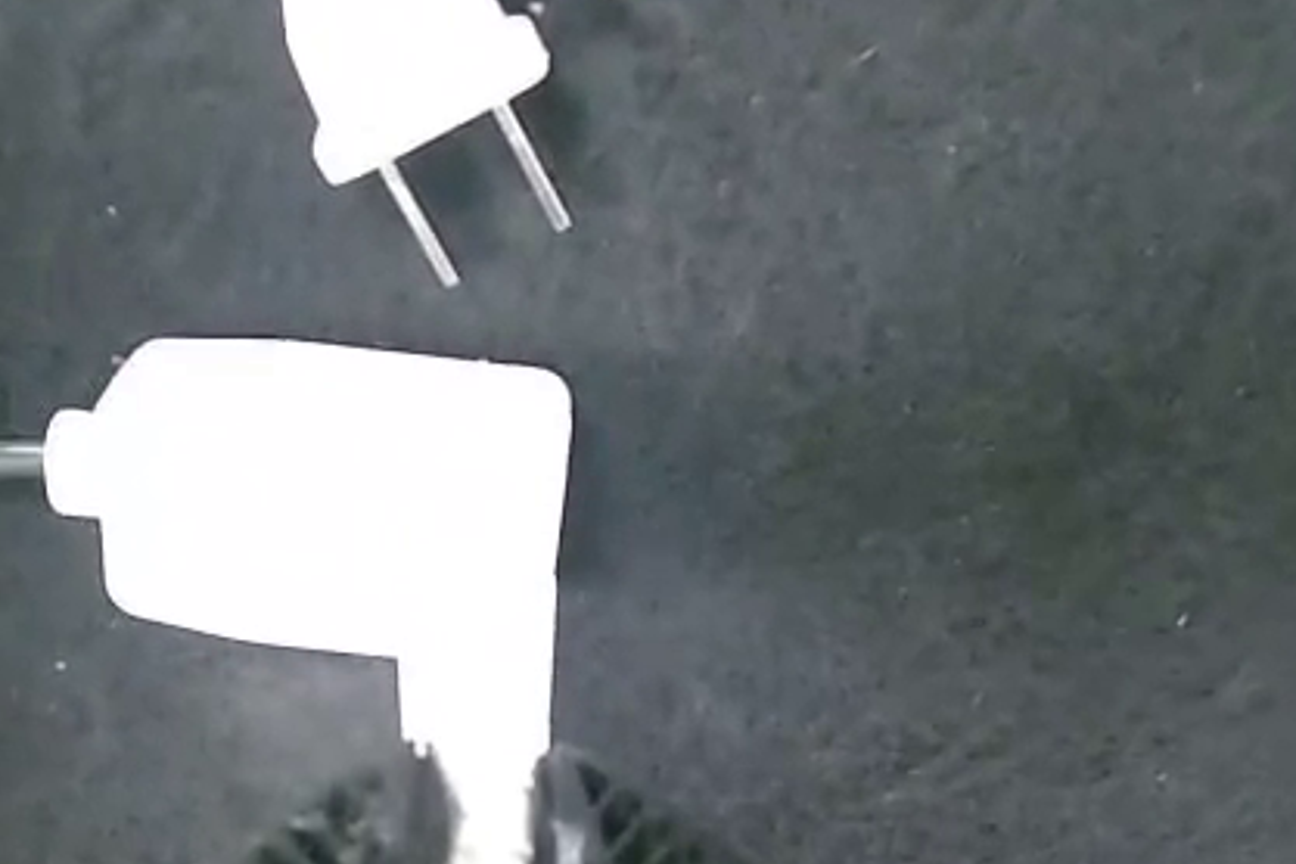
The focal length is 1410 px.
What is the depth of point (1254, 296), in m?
0.147
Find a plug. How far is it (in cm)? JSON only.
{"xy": [408, 51], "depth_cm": 12.9}
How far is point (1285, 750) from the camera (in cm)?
17.5
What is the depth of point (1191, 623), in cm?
16.6
